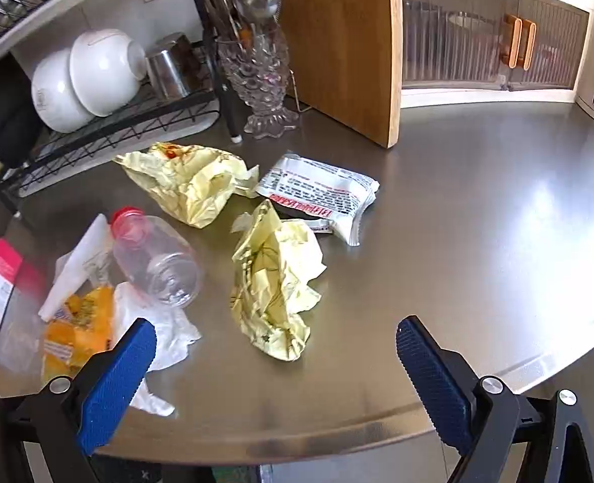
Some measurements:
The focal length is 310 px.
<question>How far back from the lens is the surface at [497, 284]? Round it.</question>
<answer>21 cm</answer>
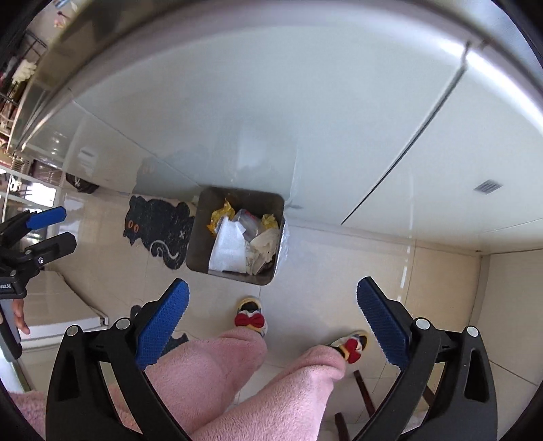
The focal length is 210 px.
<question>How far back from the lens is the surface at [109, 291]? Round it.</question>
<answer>95 cm</answer>
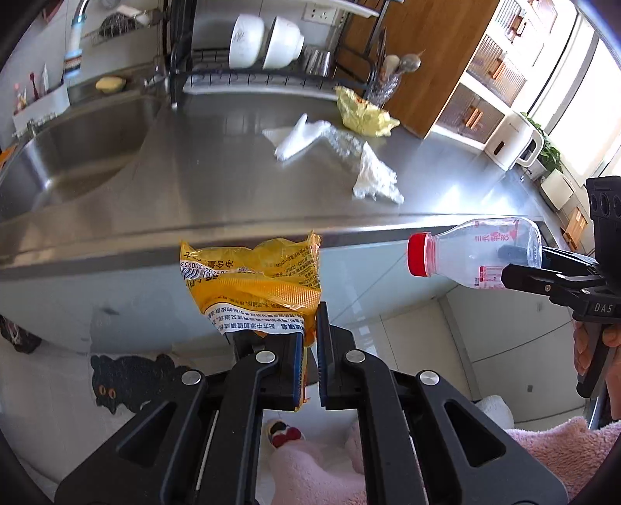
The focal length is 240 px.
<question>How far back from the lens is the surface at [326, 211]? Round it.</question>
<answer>28 cm</answer>
